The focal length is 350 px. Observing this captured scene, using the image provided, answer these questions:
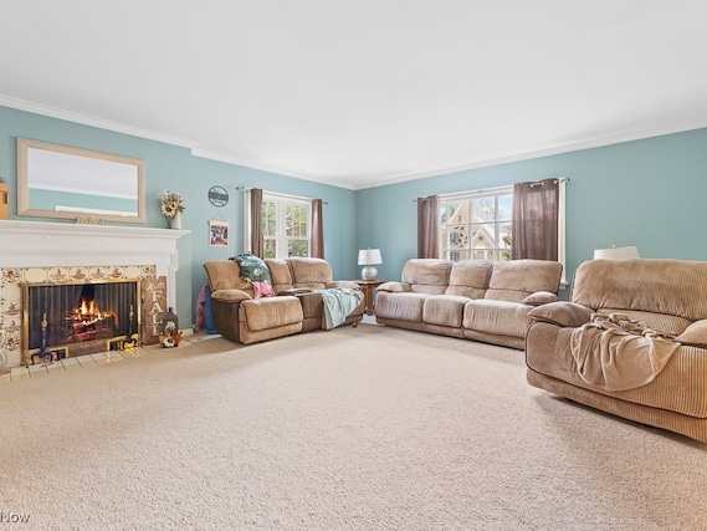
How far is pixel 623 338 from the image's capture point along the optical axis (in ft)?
6.89

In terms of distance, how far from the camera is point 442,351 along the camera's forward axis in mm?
3743

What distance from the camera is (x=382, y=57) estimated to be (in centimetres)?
260

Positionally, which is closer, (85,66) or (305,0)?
(305,0)

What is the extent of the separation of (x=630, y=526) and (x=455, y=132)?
3.87m

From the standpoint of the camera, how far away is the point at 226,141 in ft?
14.9

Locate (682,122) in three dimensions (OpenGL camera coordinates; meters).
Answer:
(3.60, 1.56, -3.77)

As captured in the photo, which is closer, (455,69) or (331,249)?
(455,69)

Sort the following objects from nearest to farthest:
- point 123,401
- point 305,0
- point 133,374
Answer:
1. point 305,0
2. point 123,401
3. point 133,374

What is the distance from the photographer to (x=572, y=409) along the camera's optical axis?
90.6 inches

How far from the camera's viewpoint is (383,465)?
1.68 m

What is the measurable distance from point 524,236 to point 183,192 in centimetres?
470

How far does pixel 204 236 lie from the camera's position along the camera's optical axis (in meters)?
4.95

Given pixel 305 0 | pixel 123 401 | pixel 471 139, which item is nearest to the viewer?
pixel 305 0

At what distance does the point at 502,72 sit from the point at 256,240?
12.9ft

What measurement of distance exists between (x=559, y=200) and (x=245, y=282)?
171 inches

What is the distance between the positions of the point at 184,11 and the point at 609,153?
4.72m

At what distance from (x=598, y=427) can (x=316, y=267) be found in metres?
4.13

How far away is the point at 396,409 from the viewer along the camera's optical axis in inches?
91.0

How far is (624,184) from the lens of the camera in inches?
165

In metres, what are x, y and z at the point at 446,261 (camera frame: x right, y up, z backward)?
(1.40, 0.06, -5.21)

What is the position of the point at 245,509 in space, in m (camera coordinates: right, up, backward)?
(-0.43, -0.97, -1.40)

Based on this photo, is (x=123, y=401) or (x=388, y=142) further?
(x=388, y=142)
